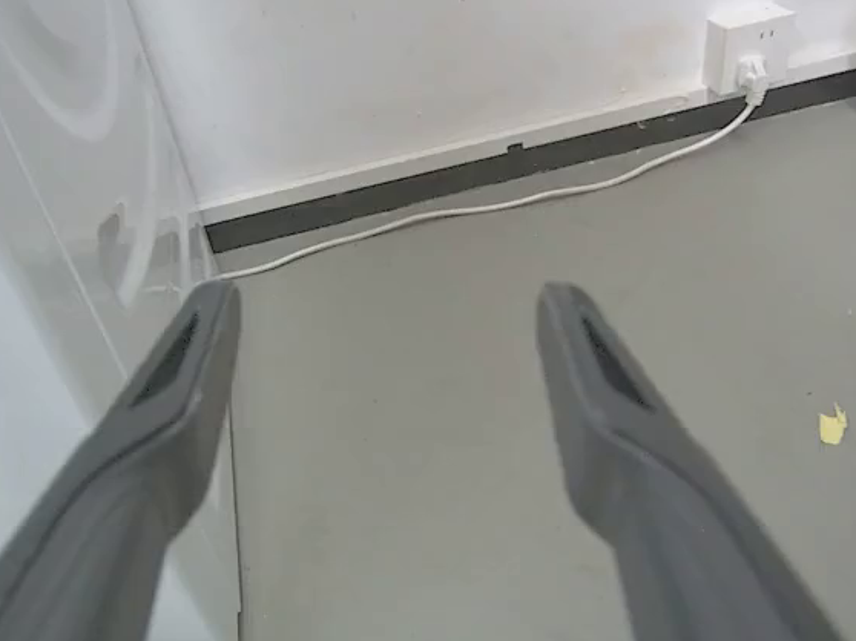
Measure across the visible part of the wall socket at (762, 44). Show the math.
Actual span ≈ 11.0 cm
Endpoints: (703, 57), (796, 37)
Span in pixels = √((796 − 703)² + (57 − 37)²) = 95 px
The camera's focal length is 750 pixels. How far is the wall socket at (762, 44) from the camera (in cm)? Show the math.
Depth = focal length × actual span ÷ span in pixels = 750 × 11.0 ÷ 95 = 86.8 cm
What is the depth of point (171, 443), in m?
0.081
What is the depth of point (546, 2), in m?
0.845
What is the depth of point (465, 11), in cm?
83.5
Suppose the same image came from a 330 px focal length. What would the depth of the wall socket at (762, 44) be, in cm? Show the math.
Depth = focal length × actual span ÷ span in pixels = 330 × 11.0 ÷ 95 = 38.2 cm
